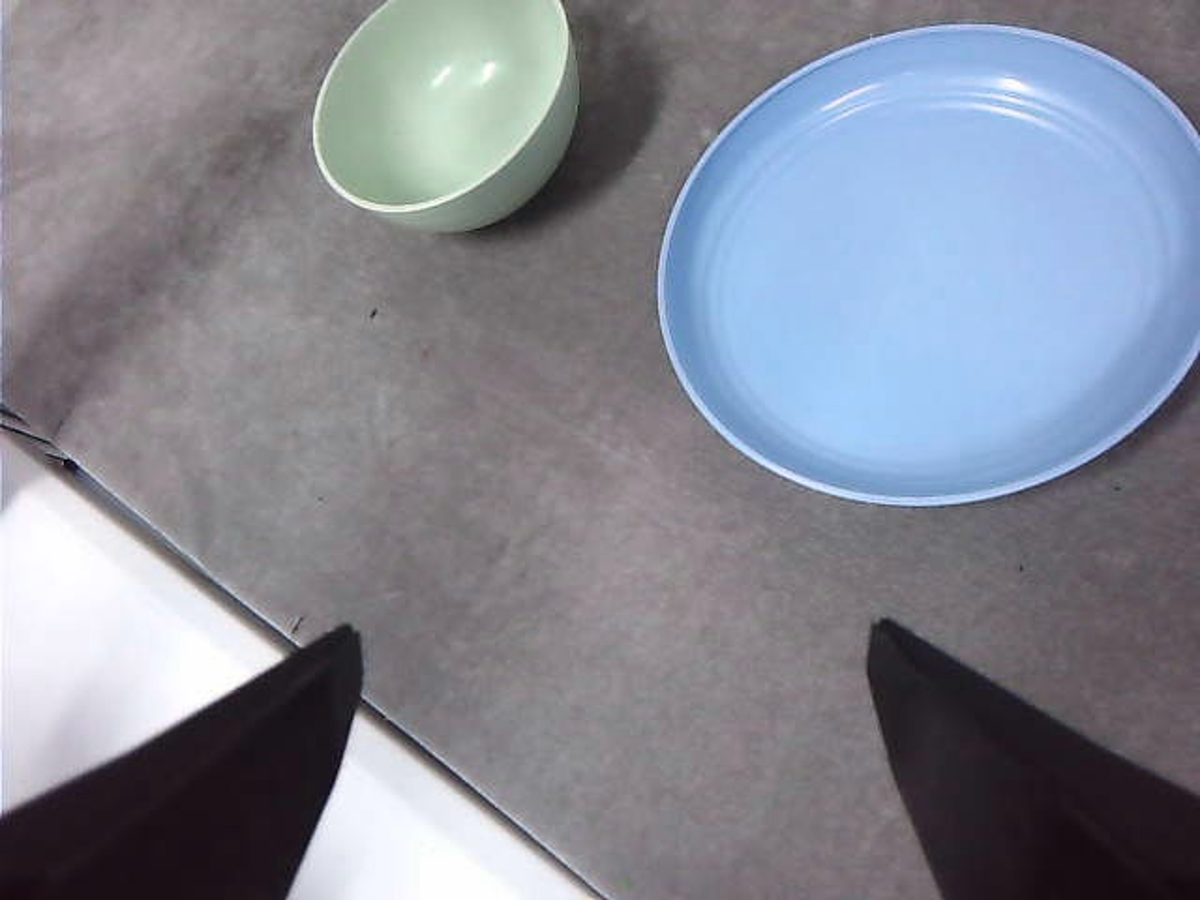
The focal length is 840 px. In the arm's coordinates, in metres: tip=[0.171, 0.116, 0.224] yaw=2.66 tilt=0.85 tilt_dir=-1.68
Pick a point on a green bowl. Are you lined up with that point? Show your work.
Green bowl: pixel (447, 102)
Where the gripper would land if lowered vertically: (837, 747)
Offset right in the image ≈ -0.169 m
Offset up in the image ≈ 0.326 m
Image right, in the arm's axes = (cos(yaw), sin(yaw)) = (cos(2.66), sin(2.66)) = (-0.886, 0.463)
Image up, in the arm's axes = (-sin(yaw), cos(yaw)) = (-0.463, -0.886)
Move = offset right * image right + offset up * image up = -0.169 * (-0.886, 0.463) + 0.326 * (-0.463, -0.886) = (-0.001, -0.367) m
Goal = tip + move = (0.171, 0.116) + (-0.001, -0.367) = (0.170, -0.251) m
Length of the move = sqrt((-0.001)^2 + (-0.367)^2) = 0.367 m
Lined up (within 0.02 m)? 0.367 >= 0.02, so no
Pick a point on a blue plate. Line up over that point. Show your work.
Blue plate: pixel (930, 261)
Where the gripper would land if lowered vertically: (837, 747)
Offset right in the image ≈ 0.056 m
Offset up in the image ≈ 0.183 m
Image right, in the arm's axes = (cos(yaw), sin(yaw)) = (cos(2.66), sin(2.66)) = (-0.886, 0.463)
Image up, in the arm's axes = (-sin(yaw), cos(yaw)) = (-0.463, -0.886)
Move = offset right * image right + offset up * image up = 0.056 * (-0.886, 0.463) + 0.183 * (-0.463, -0.886) = (-0.134, -0.136) m
Goal = tip + move = (0.171, 0.116) + (-0.134, -0.136) = (0.037, -0.020) m
Length of the move = sqrt((-0.134)^2 + (-0.136)^2) = 0.191 m
Already lined up (within 0.02 m)? 0.191 >= 0.02, so no
